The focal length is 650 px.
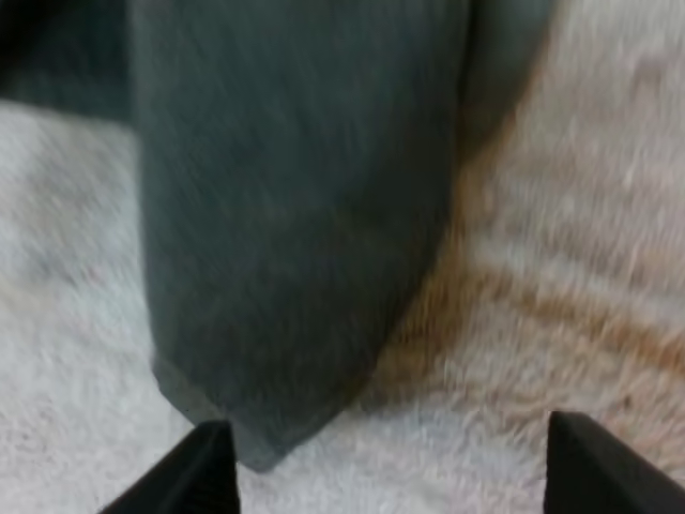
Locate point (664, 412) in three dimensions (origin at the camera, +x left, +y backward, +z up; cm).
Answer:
(-9.0, -19.0, -4.2)

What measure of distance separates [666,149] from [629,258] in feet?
0.103

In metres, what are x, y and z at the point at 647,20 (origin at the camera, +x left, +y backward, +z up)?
(-0.081, -0.179, 0.067)

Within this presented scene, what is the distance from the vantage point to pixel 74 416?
22.2 centimetres

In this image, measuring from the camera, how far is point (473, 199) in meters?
0.188

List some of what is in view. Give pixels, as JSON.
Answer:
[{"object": "cloth", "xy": [301, 214]}]

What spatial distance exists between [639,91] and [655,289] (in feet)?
0.182

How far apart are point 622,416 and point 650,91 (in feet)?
0.303

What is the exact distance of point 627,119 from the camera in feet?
0.597

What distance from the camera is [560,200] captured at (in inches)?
7.32

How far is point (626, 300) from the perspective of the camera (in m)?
0.187

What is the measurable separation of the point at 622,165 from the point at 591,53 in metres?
0.032

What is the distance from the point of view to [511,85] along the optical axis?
18.4 cm

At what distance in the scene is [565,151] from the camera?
18.5 centimetres

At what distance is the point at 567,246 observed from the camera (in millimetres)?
187
